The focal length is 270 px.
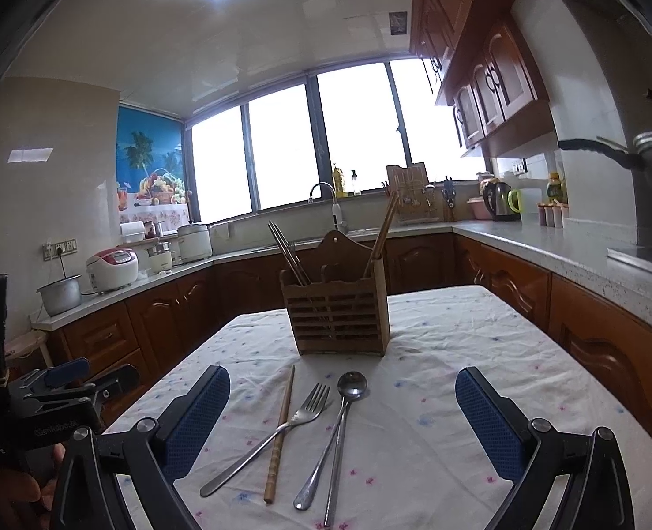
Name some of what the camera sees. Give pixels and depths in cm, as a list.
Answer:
- wooden holder (338, 315): 38.5 cm
- table (490, 339): 33.7 cm
- brown chopstick (281, 432): 23.9 cm
- spoon (352, 385): 28.3 cm
- thin metal stick (335, 467): 18.4 cm

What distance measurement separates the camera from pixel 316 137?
2.053m

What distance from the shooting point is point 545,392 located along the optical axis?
0.640 ft

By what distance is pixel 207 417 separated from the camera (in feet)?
0.274

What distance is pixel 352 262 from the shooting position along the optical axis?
0.424m

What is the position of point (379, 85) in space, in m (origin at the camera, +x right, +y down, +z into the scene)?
(0.410, -1.496, 1.861)

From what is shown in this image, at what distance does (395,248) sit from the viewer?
1.355m

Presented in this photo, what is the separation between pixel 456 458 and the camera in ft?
0.533

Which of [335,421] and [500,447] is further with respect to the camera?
[335,421]

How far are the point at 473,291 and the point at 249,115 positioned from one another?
2395mm

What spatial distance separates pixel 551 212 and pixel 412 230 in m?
0.697

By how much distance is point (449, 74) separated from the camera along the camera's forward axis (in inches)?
45.35

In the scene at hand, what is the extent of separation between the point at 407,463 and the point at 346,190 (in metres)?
1.904

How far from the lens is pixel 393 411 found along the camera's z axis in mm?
247

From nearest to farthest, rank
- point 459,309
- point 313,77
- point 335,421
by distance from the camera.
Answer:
point 335,421, point 459,309, point 313,77

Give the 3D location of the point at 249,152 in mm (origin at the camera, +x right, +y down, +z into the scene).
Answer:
(-686, -1005, 2207)

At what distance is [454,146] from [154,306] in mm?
2248

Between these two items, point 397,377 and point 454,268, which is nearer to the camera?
point 397,377
